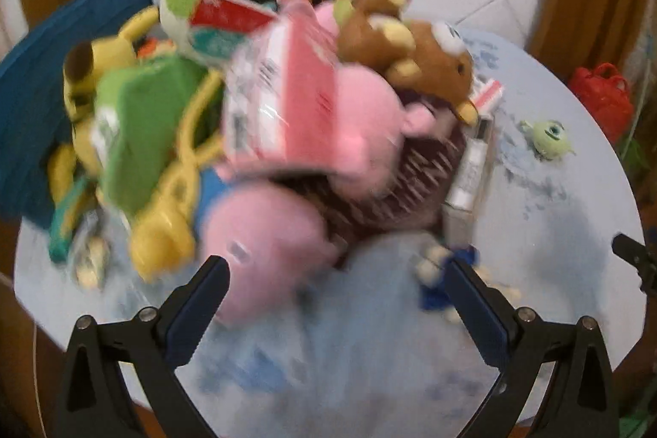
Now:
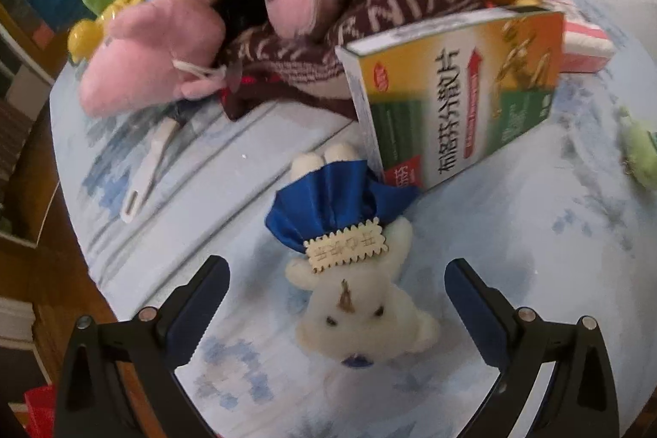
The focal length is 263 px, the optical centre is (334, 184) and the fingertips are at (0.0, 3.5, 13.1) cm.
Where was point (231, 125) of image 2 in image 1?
[344, 273]
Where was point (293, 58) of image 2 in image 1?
[387, 214]
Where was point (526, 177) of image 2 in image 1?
[503, 205]
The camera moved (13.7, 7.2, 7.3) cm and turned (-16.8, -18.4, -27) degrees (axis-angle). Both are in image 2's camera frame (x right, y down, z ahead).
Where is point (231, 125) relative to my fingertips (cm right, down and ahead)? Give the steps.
Same point in image 1: (344, 273)
Lens distortion: small
With the camera's turn undone = (344, 273) rotated by (16.8, 18.4, 27) degrees = (403, 211)
Disparity in x = 403 - 231 = 172 px
Pixels from centre = 403 - 334 = 69 px
Depth = (focal length * move right - pixels from centre * move ahead) / disparity = (263 * 13.7 - 69 * 7.3) / 172 = (3603.1 - 503.7) / 172 = 3099.4 / 172 = 18.0 cm
Right of the camera: about -7.6 cm
Down from the camera: about -4.3 cm
Offset = (right, down, depth) - fingertips = (-7.6, -4.3, 18.0) - (0.0, 3.5, 13.1) = (-7.6, -7.8, 4.9) cm
Would closing now pinch that exact spot? no
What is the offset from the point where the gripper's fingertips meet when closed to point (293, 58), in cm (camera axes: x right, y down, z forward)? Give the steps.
Same point in image 1: (387, 214)
Lens distortion: small
With the camera's turn undone = (387, 214) rotated by (16.8, 18.4, 27) degrees = (477, 182)
Disparity in x = 477 - 293 = 184 px
Pixels from centre = 477 - 334 = 143 px
Depth = (focal length * move right - pixels from centre * move ahead) / disparity = (263 * 13.7 - 143 * 7.3) / 184 = (3603.1 - 1043.9) / 184 = 2559.2 / 184 = 13.9 cm
Right of the camera: about -2.4 cm
Down from the camera: about -7.3 cm
Offset = (right, down, depth) - fingertips = (-2.4, -7.3, 13.9) - (0.0, 3.5, 13.1) = (-2.4, -10.8, 0.8) cm
Would closing now pinch that exact spot? no
